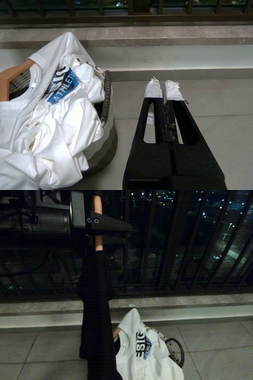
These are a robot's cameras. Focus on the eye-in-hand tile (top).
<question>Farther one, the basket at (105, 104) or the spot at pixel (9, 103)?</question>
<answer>spot at pixel (9, 103)</answer>
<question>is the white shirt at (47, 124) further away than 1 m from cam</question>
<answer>Nope</answer>
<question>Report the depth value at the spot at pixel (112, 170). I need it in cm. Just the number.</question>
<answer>71.7</answer>
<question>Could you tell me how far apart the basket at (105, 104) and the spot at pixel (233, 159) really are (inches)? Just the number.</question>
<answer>22.3</answer>
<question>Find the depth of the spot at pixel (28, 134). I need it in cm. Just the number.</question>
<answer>44.6</answer>
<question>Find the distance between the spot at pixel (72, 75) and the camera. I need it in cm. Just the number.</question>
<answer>55.9</answer>
